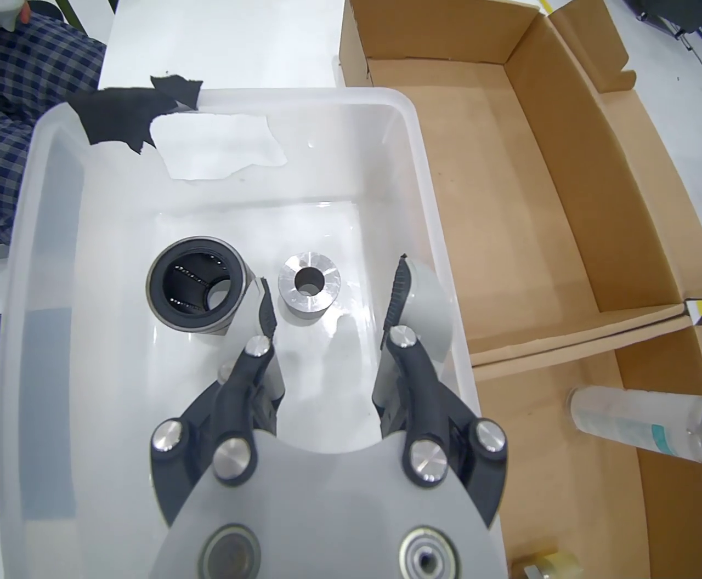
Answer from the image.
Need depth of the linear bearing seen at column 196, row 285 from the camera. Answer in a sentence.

Along the camera's viewing axis, the linear bearing seen at column 196, row 285 is 16.9 cm out.

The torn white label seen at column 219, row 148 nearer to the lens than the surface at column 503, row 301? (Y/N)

Y

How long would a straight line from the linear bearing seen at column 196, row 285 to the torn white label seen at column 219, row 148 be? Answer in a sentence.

Taking depth into account, the linear bearing seen at column 196, row 285 and the torn white label seen at column 219, row 148 are 9.3 cm apart.

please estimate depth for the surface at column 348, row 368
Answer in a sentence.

From the lens, the surface at column 348, row 368 is about 20.1 cm away.

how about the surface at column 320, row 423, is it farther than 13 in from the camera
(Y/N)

N

